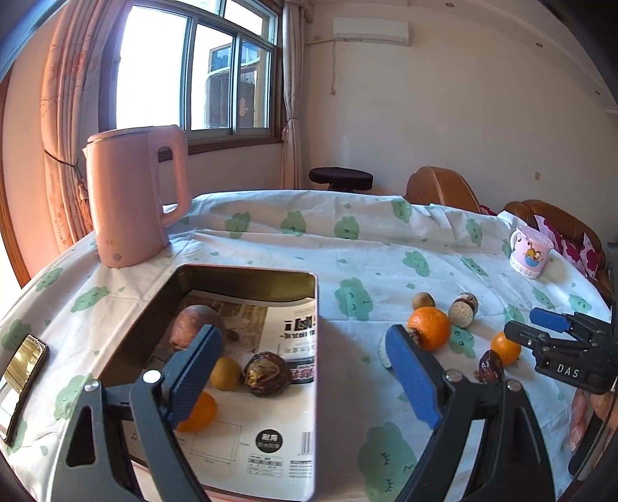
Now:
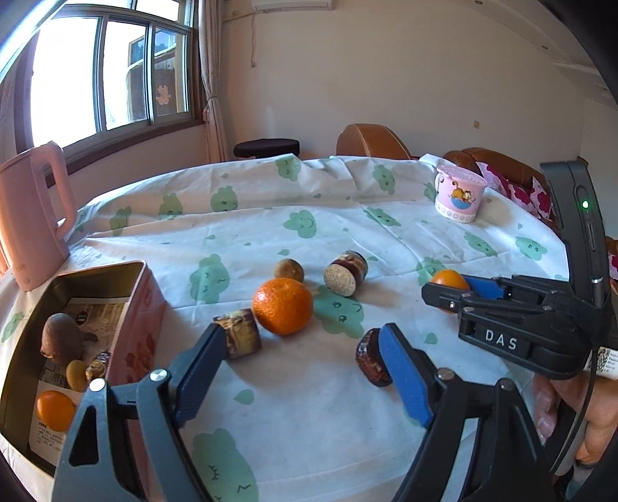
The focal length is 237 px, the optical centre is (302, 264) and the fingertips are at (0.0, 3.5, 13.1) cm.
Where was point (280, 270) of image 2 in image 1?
[420, 300]
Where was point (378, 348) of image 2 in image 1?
[496, 363]
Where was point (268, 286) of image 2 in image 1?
[425, 312]
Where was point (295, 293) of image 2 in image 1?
[444, 319]
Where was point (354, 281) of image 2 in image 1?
[472, 316]
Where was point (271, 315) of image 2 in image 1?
[429, 334]
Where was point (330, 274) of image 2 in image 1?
[455, 308]
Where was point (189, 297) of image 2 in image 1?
[339, 312]
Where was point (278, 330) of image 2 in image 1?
[431, 347]
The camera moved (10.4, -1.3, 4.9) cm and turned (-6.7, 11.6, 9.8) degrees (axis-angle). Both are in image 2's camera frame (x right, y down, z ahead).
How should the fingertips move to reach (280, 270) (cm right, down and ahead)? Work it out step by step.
In image 1: (420, 300)
Lens distortion: too large to triangulate
Depth by eye ~ 21.4 cm
Right of the camera = (x - centre x) * depth / focal length = (280 - 302) * 21.4 / 237 = -2.0 cm
Down from the camera = (y - centre y) * depth / focal length = (270 - 264) * 21.4 / 237 = 0.5 cm
From the fingertips = (right, down, depth) - fingertips = (-2.0, 0.5, 21.4) - (0.0, 3.5, 13.1) = (-2.0, -3.0, 8.3) cm
Would the fingertips close on that exact spot? no
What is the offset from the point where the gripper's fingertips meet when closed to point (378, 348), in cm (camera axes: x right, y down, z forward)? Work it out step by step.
In image 1: (496, 363)
Lens distortion: too large to triangulate
Depth by eye ~ 14.0 cm
Right of the camera ~ 4.9 cm
Down from the camera ~ 5.5 cm
From the fingertips = (right, down, depth) - fingertips = (4.9, 5.5, 14.0) - (0.0, 3.5, 13.1) = (4.9, 2.0, 0.9) cm
Would the fingertips close on that exact spot? no
